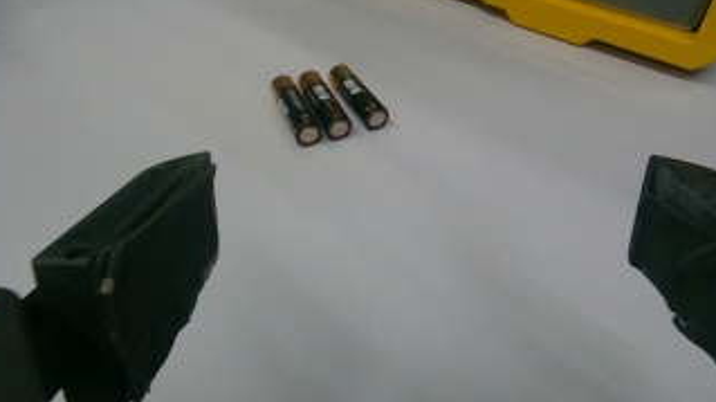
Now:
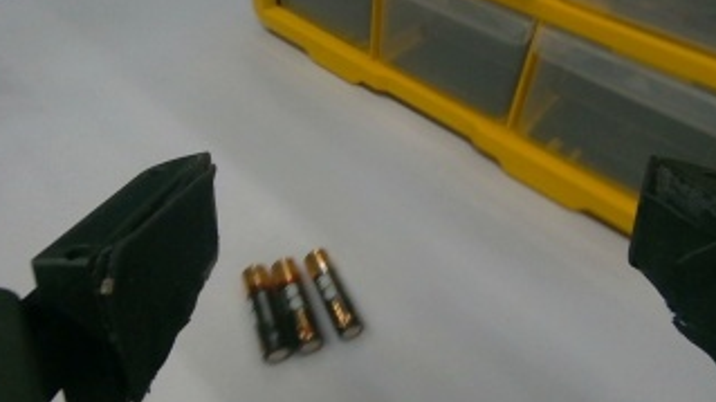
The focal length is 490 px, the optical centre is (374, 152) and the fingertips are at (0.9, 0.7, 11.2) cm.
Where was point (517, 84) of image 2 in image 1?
out of view
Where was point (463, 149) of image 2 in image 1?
[472, 11]
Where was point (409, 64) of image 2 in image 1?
out of view
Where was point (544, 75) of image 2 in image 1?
out of view
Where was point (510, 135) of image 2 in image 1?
out of view
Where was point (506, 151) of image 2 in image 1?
out of view
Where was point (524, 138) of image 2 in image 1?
out of view
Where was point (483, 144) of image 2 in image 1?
out of view
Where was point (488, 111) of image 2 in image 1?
out of view
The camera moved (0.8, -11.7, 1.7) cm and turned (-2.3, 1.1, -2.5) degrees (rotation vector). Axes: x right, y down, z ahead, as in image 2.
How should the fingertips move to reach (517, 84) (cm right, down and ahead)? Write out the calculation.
In image 1: out of view, so can't triangulate
Estimated depth ≈ 30.5 cm
Right of the camera = (x − centre x) × depth / focal length = (517 − 374) × 30.5 / 490 = 8.9 cm
Down from the camera = (y − centre y) × depth / focal length = (84 − 152) × 30.5 / 490 = -4.2 cm
From the fingertips = (right, down, depth) − fingertips = (8.9, -4.2, 30.5) − (0.9, 0.7, 11.2) = (8.0, -4.9, 19.3) cm
Between the fingers? no
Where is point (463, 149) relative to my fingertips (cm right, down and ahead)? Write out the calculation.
In image 1: (472, 11)
Lens distortion: small
With the camera's turn undone = (472, 11) rotated by (2.3, -1.1, 2.5) degrees = (470, -6)
Shift in y = -6 − 149 = -155 px
Pixels from centre = -6 − 152 = -158 px
Depth = (focal length × move down − pixels from centre × move ahead) / shift = (490 × (-11.7) − (-158) × 1.7) / (-155) = (-5733 − (-268.6)) / (-155) = -5464.4 / (-155) = 35.3 cm
Right of the camera = (x − centre x) × depth / focal length = (463 − 374) × 35.3 / 490 = 6.4 cm
Down from the camera = (y − centre y) × depth / focal length = (149 − 152) × 35.3 / 490 = -0.2 cm
From the fingertips = (right, down, depth) − fingertips = (6.4, -0.2, 35.3) − (0.9, 0.7, 11.2) = (5.5, -0.9, 24.1) cm
Between the fingers? no
